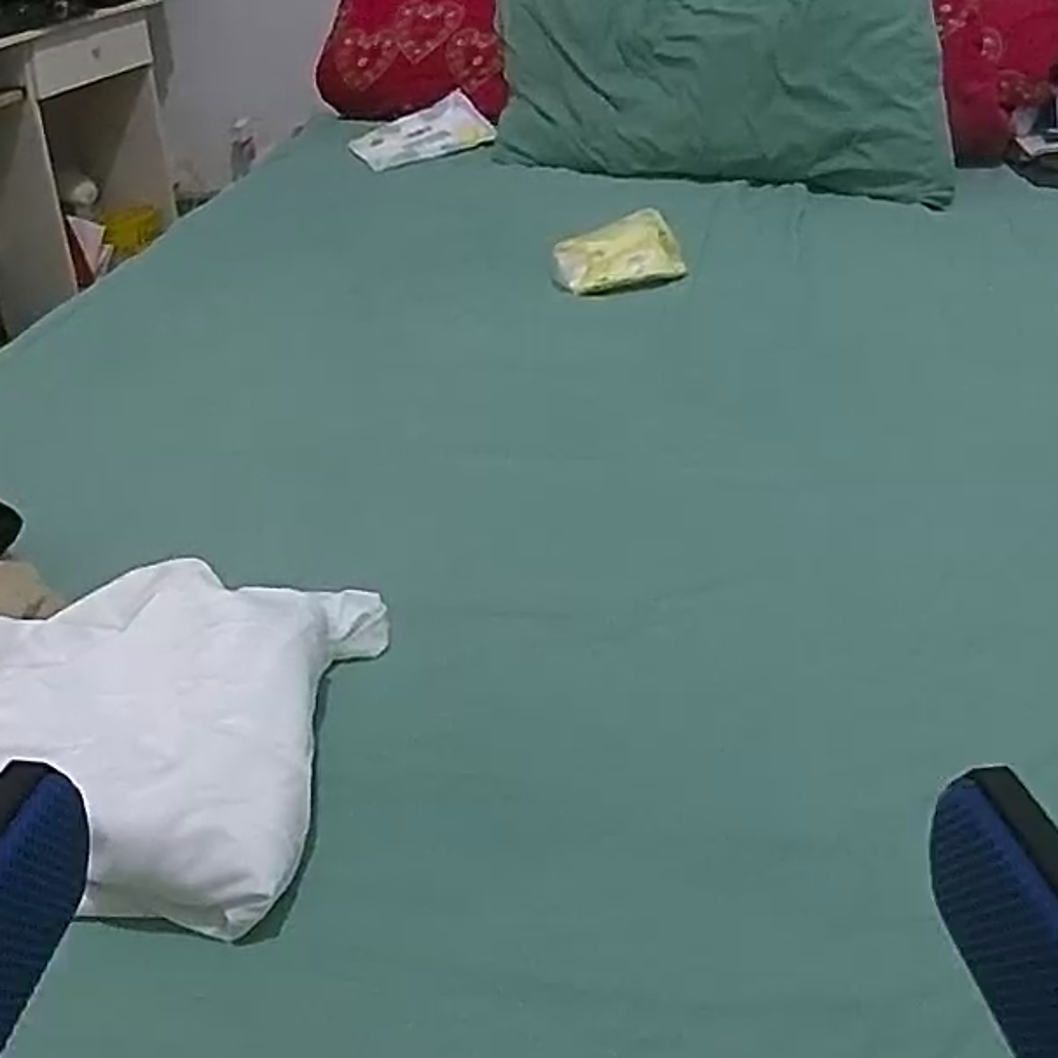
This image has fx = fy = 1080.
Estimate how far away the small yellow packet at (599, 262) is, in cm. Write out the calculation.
True size: about 12.1 cm
Edge pixels: (554, 275), (678, 240)
Size in the image = sqrt((678 - 554)^2 + (275 - 240)^2) = 129 px
Distance = focal length * true size / size in the image = 1080 * 12.1 / 129 = 101.3 cm
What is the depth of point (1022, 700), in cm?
48.9
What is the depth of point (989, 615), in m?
0.55
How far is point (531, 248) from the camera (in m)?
1.07
